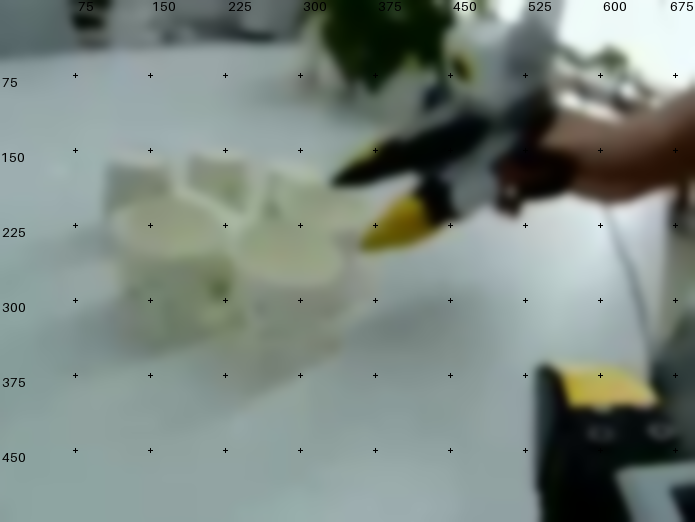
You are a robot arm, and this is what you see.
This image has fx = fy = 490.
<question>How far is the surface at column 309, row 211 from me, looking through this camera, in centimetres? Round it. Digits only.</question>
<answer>38</answer>
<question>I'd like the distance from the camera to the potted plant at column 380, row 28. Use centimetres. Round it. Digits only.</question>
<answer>75</answer>
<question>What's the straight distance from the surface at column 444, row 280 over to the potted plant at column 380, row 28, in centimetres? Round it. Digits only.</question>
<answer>49</answer>
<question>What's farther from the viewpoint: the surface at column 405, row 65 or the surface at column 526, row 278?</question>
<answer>surface at column 405, row 65</answer>
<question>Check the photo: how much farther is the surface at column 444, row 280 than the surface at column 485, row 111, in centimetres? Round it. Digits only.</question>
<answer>14</answer>
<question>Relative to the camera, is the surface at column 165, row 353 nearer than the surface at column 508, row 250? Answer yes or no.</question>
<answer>yes</answer>
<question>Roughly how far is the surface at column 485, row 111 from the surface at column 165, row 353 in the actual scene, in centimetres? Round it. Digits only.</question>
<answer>28</answer>
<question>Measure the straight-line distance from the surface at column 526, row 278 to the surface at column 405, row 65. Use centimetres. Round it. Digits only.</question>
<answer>48</answer>
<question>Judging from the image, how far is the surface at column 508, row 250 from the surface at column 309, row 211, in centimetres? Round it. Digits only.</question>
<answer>28</answer>
